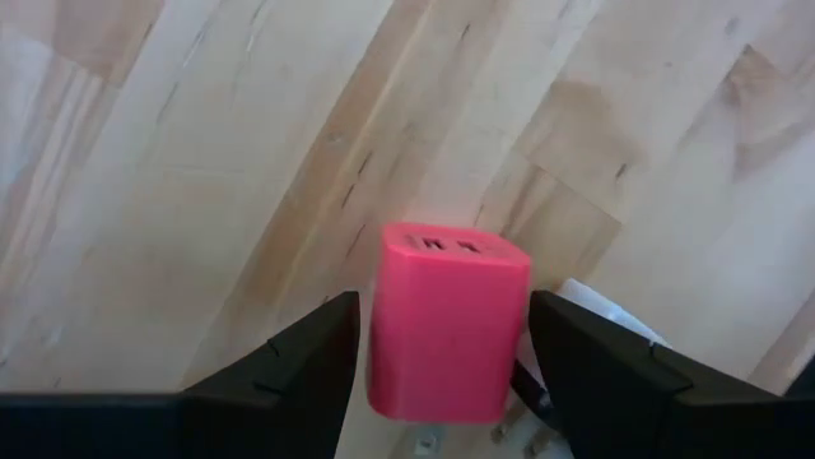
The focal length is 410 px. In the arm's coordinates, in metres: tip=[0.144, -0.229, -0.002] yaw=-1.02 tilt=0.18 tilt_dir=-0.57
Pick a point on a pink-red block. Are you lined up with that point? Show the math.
Pink-red block: at (447, 318)
Spot straight below the gripper: (448, 305)
Gap right in the picture ≈ -0.006 m
Gap up in the picture ≈ 0.007 m (measured parallel to the ground, though from here the point appears below the landing spot)
Picture right, in the arm's axes = (cos(yaw), sin(yaw)) = (cos(-1.02), sin(-1.02)) = (0.523, -0.852)
Picture up, in the arm's axes = (-sin(yaw), cos(yaw)) = (0.852, 0.523)
Move = gap right * picture right + gap up * picture up = -0.006 * (0.523, -0.852) + 0.007 * (0.852, 0.523) = (0.003, 0.009) m
Target = tip + move = (0.144, -0.229) + (0.003, 0.009) = (0.147, -0.220) m
Distance to move = sqrt(0.003^2 + 0.009^2) = 0.009 m
Lined up (within 0.02 m)? 0.009 < 0.02, so yes
